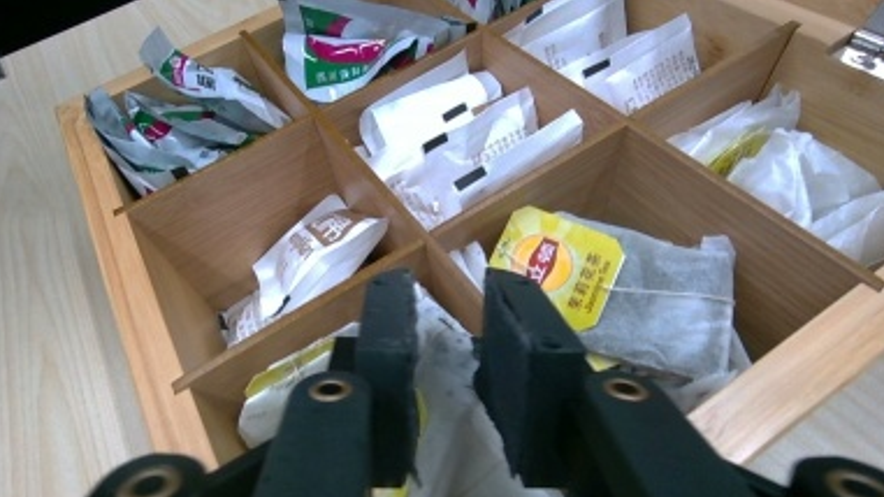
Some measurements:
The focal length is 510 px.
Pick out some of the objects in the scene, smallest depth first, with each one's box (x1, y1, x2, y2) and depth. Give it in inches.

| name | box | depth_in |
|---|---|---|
| white paper packet | [237, 323, 360, 448] | 4.9 |
| white paper packet | [726, 130, 879, 228] | 4.9 |
| yellow tag tea bag | [490, 207, 624, 332] | 5.3 |
| white paper packet | [455, 109, 585, 209] | 5.8 |
| white paper packet | [253, 195, 387, 318] | 6.0 |
| white paper packet | [585, 14, 701, 114] | 7.1 |
| white paper packet | [360, 51, 501, 156] | 7.1 |

